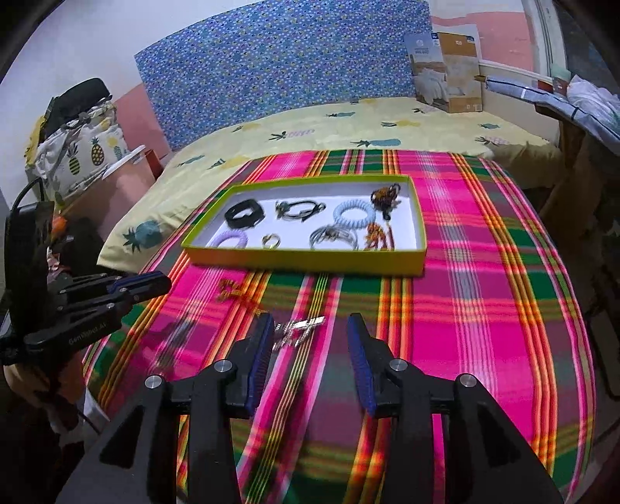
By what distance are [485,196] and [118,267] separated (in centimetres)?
102.2

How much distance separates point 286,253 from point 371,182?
0.553ft

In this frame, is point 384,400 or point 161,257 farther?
point 161,257

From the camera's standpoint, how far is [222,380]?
0.069 metres

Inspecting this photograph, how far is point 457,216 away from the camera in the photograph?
0.857ft

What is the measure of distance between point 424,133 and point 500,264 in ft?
2.442

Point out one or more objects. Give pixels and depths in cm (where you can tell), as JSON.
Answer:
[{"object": "red-orange woven bracelet", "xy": [229, 291]}, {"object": "silver crystal bracelet", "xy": [297, 330]}, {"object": "yellow-green tray", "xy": [302, 264], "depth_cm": 23.6}]

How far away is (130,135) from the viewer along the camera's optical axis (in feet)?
3.535

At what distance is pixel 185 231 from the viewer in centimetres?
36.1

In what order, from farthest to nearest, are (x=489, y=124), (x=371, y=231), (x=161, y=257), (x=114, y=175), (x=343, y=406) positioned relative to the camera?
(x=489, y=124) > (x=114, y=175) > (x=161, y=257) > (x=371, y=231) > (x=343, y=406)

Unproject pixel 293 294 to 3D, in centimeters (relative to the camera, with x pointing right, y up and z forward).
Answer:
(-1.5, -3.3, 22.8)

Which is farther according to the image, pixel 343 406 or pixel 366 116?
pixel 366 116

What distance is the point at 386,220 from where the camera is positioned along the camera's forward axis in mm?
276

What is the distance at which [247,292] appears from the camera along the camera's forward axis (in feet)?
0.788

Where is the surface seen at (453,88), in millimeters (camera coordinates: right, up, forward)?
(822, 976, 898)

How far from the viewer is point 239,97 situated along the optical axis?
118.8 cm

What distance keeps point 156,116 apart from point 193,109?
0.918ft

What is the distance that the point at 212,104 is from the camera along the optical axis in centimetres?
117.9
